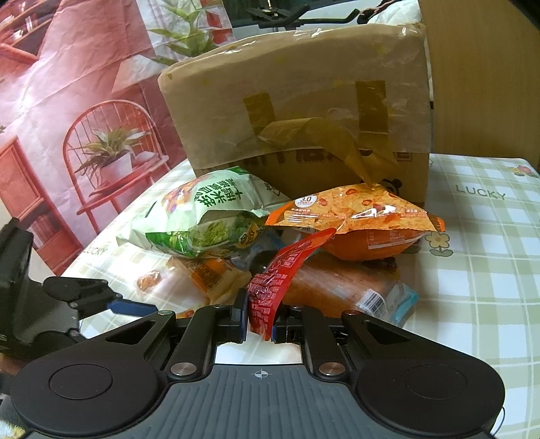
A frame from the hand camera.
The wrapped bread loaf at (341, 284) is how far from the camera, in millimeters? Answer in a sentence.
The wrapped bread loaf at (341, 284) sits 184mm from the camera.
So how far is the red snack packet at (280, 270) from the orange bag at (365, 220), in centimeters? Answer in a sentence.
The orange bag at (365, 220) lies at a distance from the red snack packet at (280, 270) of about 8.6cm.
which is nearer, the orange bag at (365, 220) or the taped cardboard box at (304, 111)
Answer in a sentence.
Of the orange bag at (365, 220) and the taped cardboard box at (304, 111), nearest the camera position is the orange bag.
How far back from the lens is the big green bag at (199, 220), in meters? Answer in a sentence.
The estimated depth of the big green bag at (199, 220) from the camera is 0.187m.
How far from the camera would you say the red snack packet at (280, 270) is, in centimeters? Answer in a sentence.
Seen from the camera, the red snack packet at (280, 270) lies at a depth of 11.2cm.
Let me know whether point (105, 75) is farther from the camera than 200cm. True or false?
false
